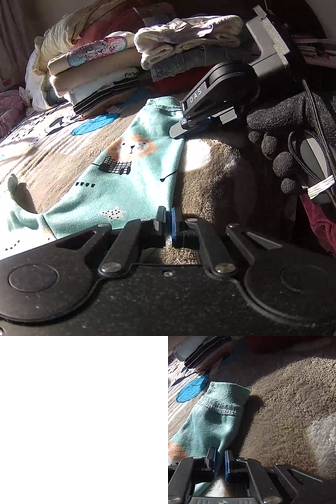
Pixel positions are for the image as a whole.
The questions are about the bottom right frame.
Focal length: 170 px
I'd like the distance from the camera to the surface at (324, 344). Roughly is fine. 16 cm.
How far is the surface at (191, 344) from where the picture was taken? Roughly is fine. 34 cm.
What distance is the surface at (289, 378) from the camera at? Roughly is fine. 16 cm.
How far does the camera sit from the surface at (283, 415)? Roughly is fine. 14 cm.
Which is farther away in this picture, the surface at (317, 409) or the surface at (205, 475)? The surface at (317, 409).
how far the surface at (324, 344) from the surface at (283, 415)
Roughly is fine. 10 cm.
